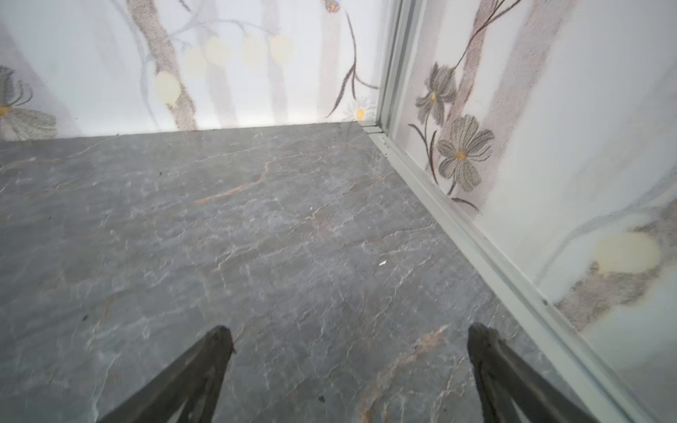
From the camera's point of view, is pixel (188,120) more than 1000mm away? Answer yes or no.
No.
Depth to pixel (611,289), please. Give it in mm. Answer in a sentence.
Relative to the camera, pixel (611,289) sits at a depth of 228mm.
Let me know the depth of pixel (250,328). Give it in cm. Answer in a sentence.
Along the camera's viewing axis, pixel (250,328) is 18.5cm out.
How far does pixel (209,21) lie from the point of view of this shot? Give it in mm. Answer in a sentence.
From the viewpoint of this photo, pixel (209,21) is 357mm away.
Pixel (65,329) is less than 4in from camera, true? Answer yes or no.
No.
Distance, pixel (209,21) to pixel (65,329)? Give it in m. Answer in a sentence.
From pixel (209,21) to pixel (65,329) it is 0.386m.
